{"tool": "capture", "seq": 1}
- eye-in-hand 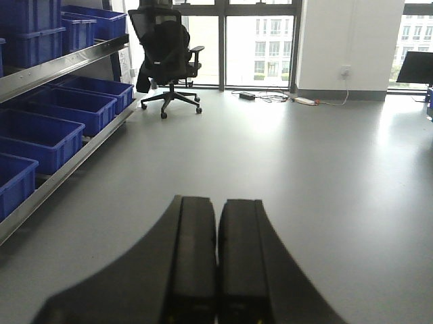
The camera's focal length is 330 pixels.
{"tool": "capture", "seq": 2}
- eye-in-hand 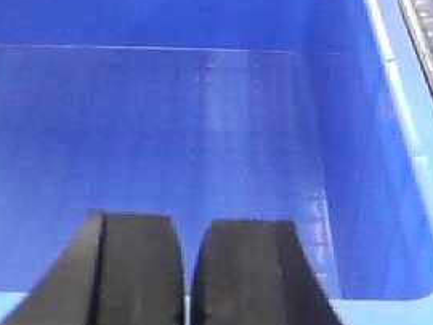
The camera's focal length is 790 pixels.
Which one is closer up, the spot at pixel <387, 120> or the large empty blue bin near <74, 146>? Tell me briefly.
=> Should be the spot at pixel <387, 120>.
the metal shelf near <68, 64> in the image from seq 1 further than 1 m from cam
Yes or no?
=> yes
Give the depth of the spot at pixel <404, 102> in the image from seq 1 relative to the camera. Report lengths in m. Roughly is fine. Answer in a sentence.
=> It's 3.4 m away.
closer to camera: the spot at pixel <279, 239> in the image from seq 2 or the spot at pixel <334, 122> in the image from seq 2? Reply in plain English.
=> Should be the spot at pixel <279, 239> in the image from seq 2.
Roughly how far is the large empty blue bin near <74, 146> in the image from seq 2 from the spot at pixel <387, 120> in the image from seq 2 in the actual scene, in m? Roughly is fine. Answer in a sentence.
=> It comes to 0.3 m.
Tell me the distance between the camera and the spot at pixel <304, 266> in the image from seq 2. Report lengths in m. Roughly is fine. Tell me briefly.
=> Close to 0.1 m.
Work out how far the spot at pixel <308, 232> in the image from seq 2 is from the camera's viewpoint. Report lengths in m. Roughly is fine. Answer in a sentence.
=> It's 0.5 m away.
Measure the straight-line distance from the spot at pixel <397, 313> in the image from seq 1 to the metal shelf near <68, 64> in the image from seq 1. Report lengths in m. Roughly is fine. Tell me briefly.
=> 1.9 m or so.
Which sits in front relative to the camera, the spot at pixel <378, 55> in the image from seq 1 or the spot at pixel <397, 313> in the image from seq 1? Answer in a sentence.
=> That would be the spot at pixel <397, 313> in the image from seq 1.
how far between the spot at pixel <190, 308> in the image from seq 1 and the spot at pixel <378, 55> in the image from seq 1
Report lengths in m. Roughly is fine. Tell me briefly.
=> roughly 3.8 m
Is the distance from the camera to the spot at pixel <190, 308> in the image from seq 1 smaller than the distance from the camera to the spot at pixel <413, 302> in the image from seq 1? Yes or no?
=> yes
